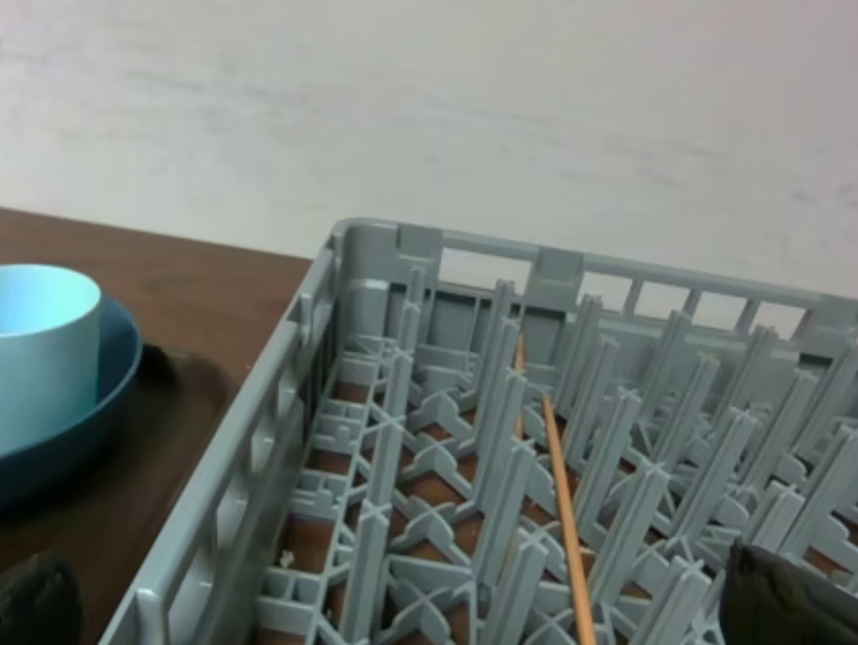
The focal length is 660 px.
With 12 o'clock as straight ahead, which is closer to the direction of the light blue cup for a viewer at the camera looking where it looks: 9 o'clock or 3 o'clock?
1. 3 o'clock 2. 9 o'clock
2.
If you stood where the camera is, facing the same way, which way, right or left, would you turn your head to look straight at the light blue cup?
1. left 2. right
1.
